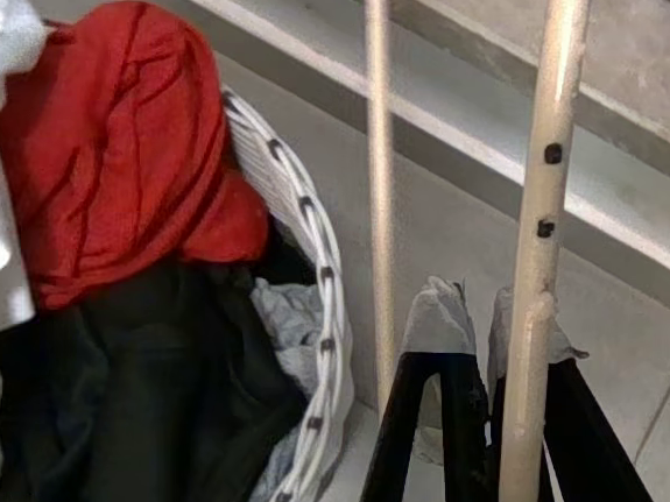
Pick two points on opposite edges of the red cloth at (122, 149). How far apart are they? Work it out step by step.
True size ~ 12.2 cm
Endpoints: (88, 14), (152, 263)
Size in the image = sqrt((152 - 88)**2 + (263 - 14)**2) = 257 px
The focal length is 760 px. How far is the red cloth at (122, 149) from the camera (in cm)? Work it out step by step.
Depth = focal length * true size / size in the image = 760 * 12.2 / 257 = 36.1 cm
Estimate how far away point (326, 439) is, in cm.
35.9
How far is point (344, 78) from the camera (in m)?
0.712
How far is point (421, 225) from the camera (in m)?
0.778
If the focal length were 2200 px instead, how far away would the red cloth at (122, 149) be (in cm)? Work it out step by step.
Depth = focal length * true size / size in the image = 2200 * 12.2 / 257 = 104.4 cm
